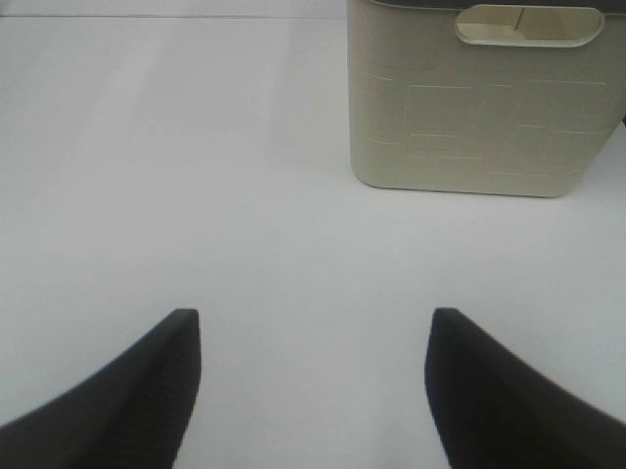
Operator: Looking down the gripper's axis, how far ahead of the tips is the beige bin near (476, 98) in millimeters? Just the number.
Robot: 276
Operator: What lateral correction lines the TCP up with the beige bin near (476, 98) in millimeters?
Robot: right by 129
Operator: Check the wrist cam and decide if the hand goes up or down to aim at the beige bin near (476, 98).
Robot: up
